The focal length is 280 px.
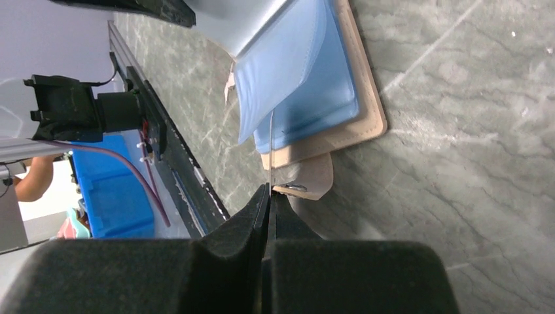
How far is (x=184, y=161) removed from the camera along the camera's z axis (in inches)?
14.58

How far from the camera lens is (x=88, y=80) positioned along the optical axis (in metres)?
0.670

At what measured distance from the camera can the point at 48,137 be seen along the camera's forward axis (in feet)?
1.234

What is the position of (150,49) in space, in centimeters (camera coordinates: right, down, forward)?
(-19.1, -15.3, 40.6)

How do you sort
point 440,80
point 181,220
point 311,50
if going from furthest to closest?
point 181,220
point 311,50
point 440,80

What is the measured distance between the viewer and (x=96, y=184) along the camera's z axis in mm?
607

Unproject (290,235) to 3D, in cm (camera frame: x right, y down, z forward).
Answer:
(0.2, 2.3, 8.2)

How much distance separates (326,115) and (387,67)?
0.034 metres

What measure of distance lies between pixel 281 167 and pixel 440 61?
10.9cm

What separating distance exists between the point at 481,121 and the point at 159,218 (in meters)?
0.578

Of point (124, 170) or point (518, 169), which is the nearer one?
point (518, 169)

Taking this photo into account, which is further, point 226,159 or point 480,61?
point 226,159

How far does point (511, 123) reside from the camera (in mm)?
90

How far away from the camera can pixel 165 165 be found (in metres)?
0.433

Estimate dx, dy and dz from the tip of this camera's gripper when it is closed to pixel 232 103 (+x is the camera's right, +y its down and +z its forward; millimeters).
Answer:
(-36, -63, 89)

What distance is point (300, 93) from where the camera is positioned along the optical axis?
0.147m

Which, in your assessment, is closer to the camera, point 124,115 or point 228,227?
point 228,227

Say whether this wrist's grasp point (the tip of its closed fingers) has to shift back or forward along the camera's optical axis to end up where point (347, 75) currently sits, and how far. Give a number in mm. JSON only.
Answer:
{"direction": "back", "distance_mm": 23}

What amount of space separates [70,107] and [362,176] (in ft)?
1.354

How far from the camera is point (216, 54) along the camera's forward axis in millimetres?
246

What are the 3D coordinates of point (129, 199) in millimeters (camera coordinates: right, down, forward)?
(-330, 96, 610)

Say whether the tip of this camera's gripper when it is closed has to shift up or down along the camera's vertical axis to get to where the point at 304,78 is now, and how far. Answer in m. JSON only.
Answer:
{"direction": "up", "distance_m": 0.055}

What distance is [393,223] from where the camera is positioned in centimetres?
13.3

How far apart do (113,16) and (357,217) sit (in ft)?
2.194

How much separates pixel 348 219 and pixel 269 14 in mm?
123

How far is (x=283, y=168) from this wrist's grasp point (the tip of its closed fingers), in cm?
3.8

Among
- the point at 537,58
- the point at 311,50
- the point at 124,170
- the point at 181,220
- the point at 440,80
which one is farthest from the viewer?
the point at 124,170
